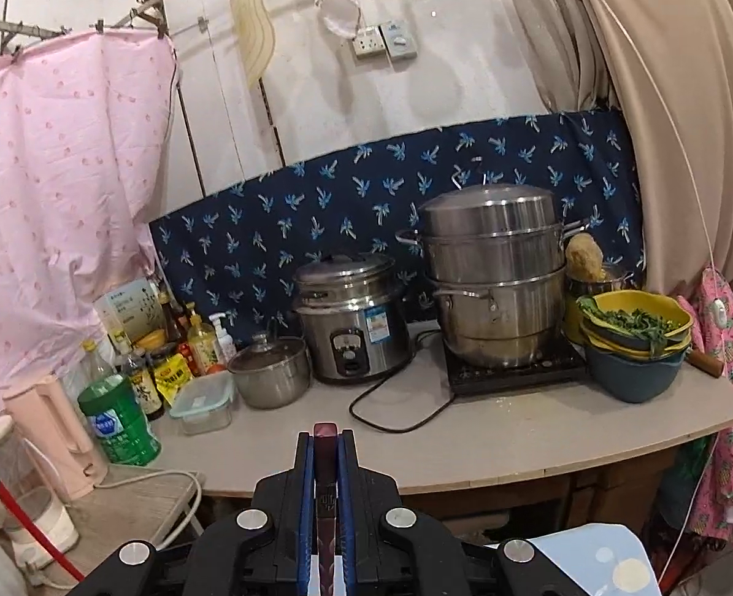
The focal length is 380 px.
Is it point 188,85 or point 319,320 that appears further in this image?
point 188,85

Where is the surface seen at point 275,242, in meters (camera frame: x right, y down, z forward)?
(-0.253, -0.160, 1.050)

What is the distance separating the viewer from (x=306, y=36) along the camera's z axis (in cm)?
96.2

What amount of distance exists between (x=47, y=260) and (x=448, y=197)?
918 millimetres

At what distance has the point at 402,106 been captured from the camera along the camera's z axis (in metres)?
1.004

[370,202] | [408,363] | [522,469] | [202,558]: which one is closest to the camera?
[202,558]

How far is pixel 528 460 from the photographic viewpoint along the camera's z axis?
0.496 metres

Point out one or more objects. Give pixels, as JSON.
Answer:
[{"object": "dark maroon chopstick", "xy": [326, 528]}]

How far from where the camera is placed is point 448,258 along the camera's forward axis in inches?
26.32

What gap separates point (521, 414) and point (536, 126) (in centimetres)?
73.0

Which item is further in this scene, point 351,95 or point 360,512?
point 351,95

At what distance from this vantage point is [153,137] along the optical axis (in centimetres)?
99.2

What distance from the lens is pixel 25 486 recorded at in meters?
0.415

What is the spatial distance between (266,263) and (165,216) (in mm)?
368

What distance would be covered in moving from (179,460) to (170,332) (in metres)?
0.447

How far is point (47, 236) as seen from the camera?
2.283 feet

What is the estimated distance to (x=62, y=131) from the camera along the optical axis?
69.8 centimetres

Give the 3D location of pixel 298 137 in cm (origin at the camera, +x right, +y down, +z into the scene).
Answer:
(-19.1, -48.5, 105.8)
